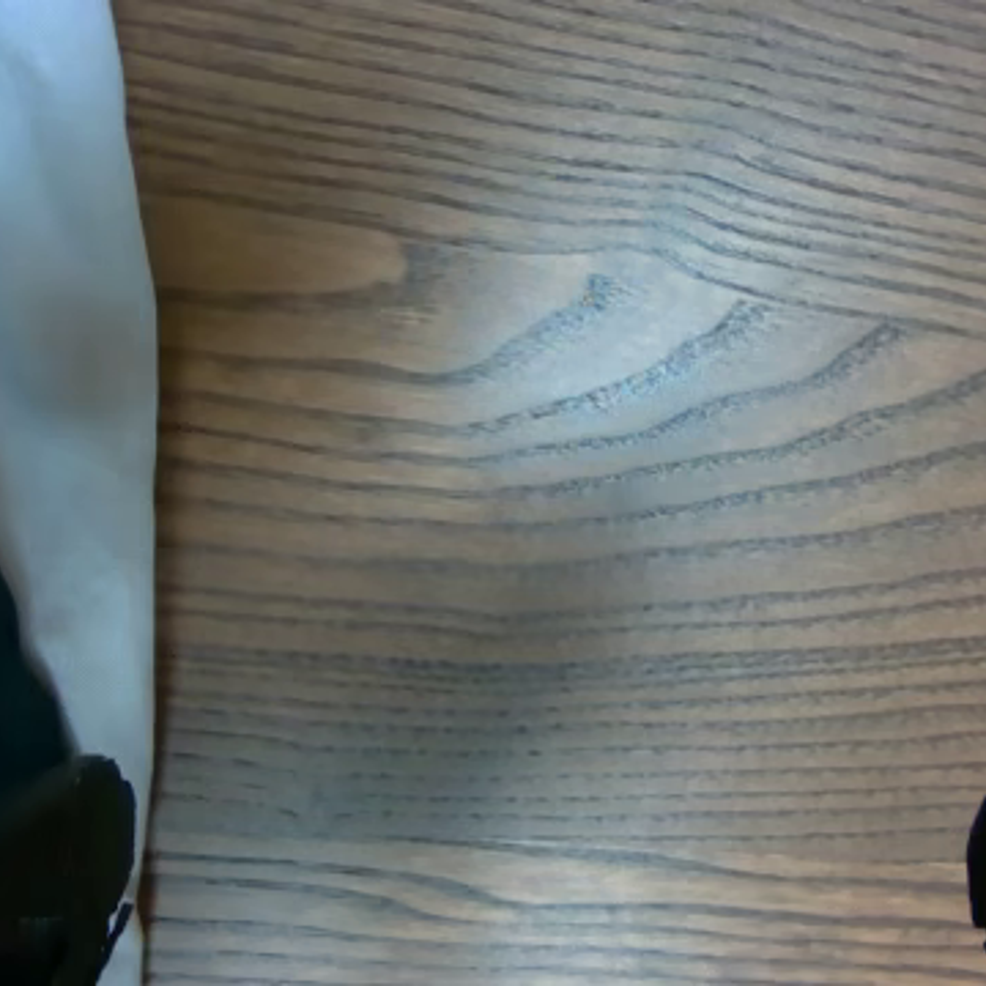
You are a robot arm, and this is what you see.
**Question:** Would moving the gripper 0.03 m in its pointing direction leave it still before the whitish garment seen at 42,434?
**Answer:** yes

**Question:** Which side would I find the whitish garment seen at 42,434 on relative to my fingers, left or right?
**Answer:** Easy: left.

